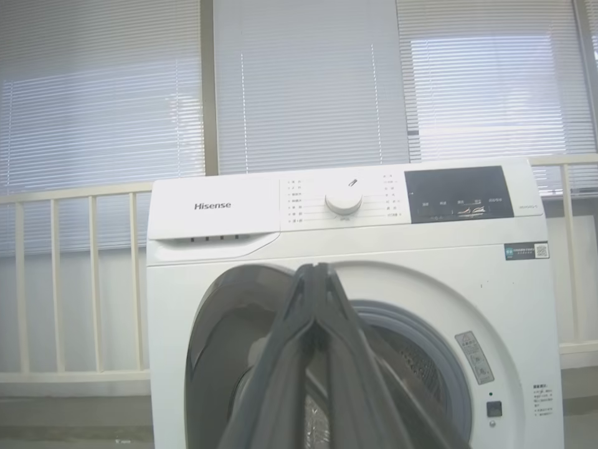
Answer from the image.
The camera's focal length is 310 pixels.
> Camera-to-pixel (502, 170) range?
42.4 centimetres
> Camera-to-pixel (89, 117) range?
123.7 centimetres
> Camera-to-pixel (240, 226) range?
42.9 centimetres
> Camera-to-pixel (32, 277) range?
121.9 centimetres
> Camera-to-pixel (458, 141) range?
111.5 centimetres
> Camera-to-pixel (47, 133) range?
124.6 centimetres
